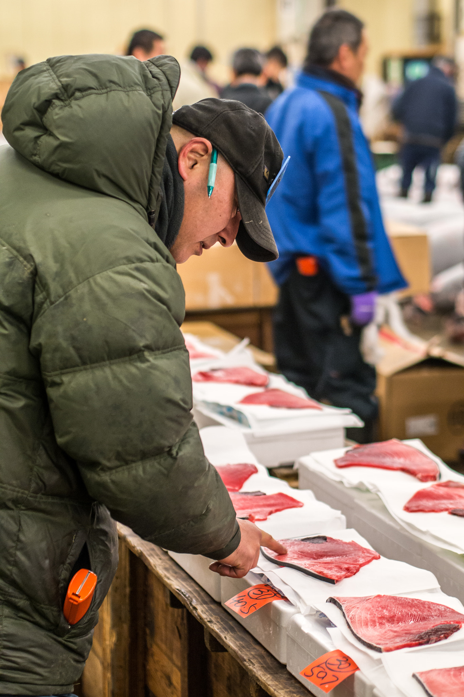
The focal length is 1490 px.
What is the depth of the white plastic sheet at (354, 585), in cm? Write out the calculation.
Edge pixels: (259, 567), (439, 586)
Physical span ≈ 26.6 cm
Span in the image = √((439 - 259)² + (586 - 567)²) = 181 px
Distance = focal length · physical span / span in the image = 1490 · 26.6 / 181 = 219.0 cm
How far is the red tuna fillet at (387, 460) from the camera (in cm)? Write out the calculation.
Edge pixels: (334, 460), (439, 477)
Physical span ≈ 18.8 cm
Span in the image = √((439 - 334)² + (477 - 460)²) = 106 px
Distance = focal length · physical span / span in the image = 1490 · 18.8 / 106 = 264.3 cm
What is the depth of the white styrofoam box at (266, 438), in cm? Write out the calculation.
Edge pixels: (191, 409), (353, 423)
Physical span ≈ 30.9 cm
Span in the image = √((353 - 191)² + (423 - 409)²) = 163 px
Distance = focal length · physical span / span in the image = 1490 · 30.9 / 163 = 282.5 cm
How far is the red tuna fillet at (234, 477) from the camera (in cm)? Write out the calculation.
Edge pixels: (217, 471), (257, 469)
Physical span ≈ 7.0 cm
Span in the image = √((257 - 217)² + (471 - 469)²) = 40 px
Distance = focal length · physical span / span in the image = 1490 · 7.0 / 40 = 260.8 cm
